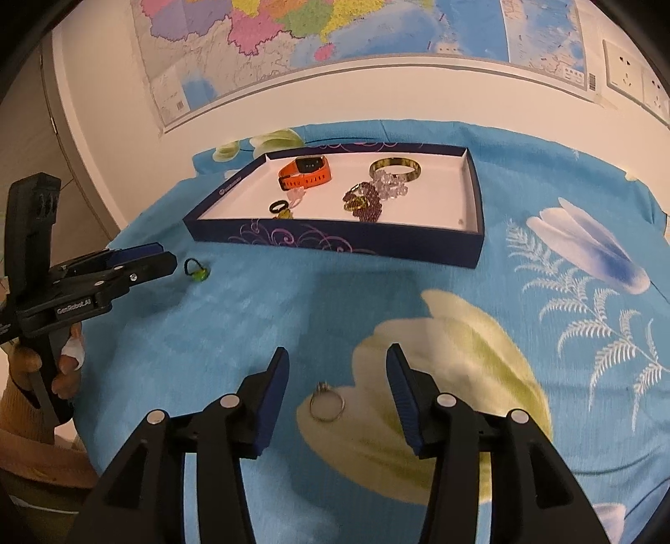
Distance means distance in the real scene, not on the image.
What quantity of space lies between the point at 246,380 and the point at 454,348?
0.109 m

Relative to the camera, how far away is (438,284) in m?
0.164

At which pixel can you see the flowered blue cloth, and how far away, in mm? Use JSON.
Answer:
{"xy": [544, 314], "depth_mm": 128}

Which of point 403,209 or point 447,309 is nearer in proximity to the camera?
point 447,309

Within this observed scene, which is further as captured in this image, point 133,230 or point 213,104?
point 213,104

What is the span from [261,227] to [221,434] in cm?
18.1

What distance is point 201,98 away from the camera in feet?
1.285

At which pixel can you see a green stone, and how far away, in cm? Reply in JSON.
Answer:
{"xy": [196, 270], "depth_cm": 23.0}

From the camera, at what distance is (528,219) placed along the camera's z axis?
18.9cm

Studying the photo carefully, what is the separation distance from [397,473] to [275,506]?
0.062 meters

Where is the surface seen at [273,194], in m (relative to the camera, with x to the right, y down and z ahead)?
(-0.080, -0.120, 0.302)

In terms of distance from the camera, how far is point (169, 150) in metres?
0.537

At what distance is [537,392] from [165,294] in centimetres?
30.8

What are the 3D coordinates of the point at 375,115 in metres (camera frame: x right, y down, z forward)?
(0.062, -0.277, 0.337)

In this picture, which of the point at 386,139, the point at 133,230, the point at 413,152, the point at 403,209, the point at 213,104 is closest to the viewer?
the point at 403,209

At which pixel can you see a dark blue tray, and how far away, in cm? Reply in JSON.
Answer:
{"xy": [335, 245], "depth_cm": 19.9}

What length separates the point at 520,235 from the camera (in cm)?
17.8

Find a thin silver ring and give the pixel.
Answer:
[327,404]

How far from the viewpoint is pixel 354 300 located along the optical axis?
169 millimetres

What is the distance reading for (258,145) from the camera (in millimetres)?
429

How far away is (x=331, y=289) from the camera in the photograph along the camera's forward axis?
18.0 centimetres
